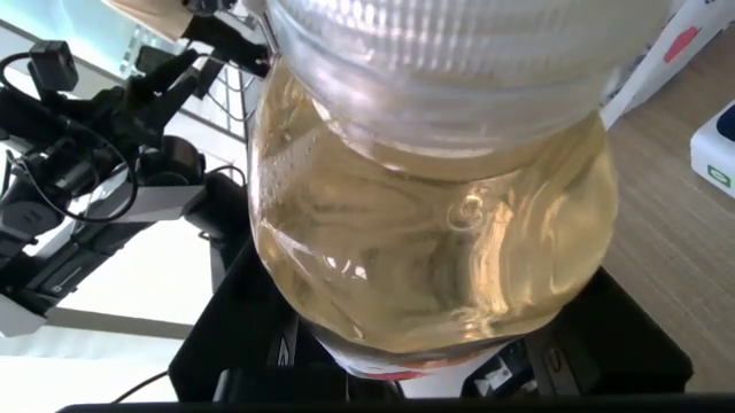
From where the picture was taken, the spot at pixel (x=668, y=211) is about 31 centimetres away.
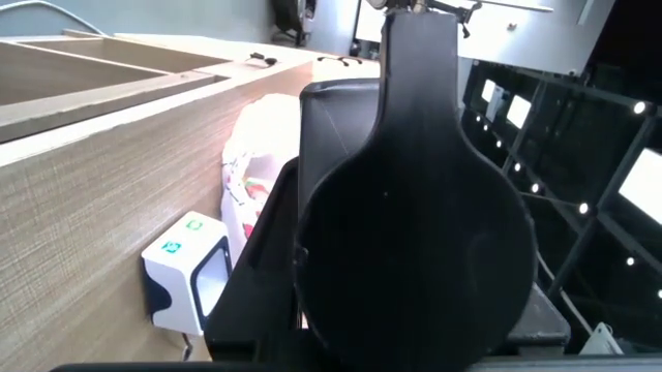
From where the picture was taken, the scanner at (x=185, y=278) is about 35 centimetres away.
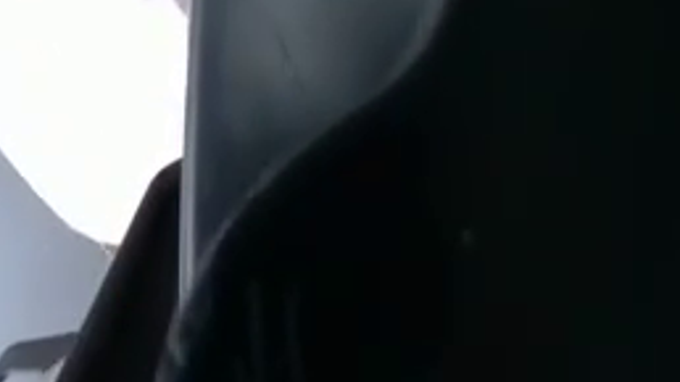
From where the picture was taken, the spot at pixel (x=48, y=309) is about 104 centimetres away.
